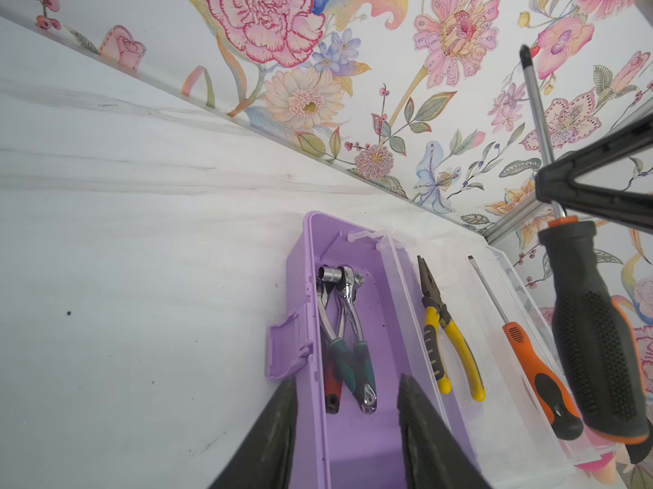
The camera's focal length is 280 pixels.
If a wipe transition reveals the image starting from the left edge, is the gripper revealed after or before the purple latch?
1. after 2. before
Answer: 1
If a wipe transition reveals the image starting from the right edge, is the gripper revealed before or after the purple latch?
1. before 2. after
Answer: 1
